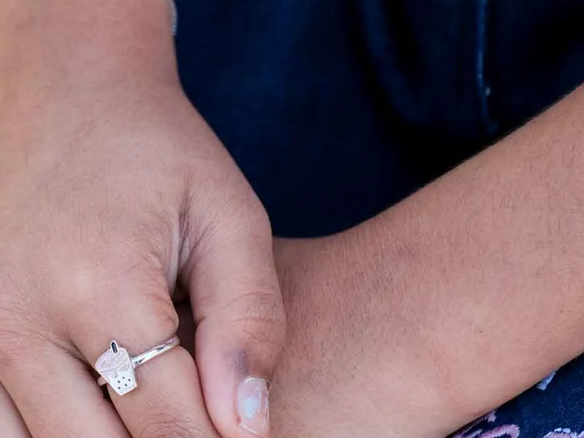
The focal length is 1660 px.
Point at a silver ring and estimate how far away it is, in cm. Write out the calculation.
Location: (127, 365)
Edge pixels: (98, 378), (179, 339)
Size in pixels = sqrt((179 - 98)^2 + (378 - 339)^2) = 90 px
Actual size: about 1.8 cm
Depth = focal length * actual size / size in pixels = 1660 * 1.8 / 90 = 33.2 cm
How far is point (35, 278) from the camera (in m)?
0.355
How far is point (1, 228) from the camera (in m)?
0.364
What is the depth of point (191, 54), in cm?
42.8
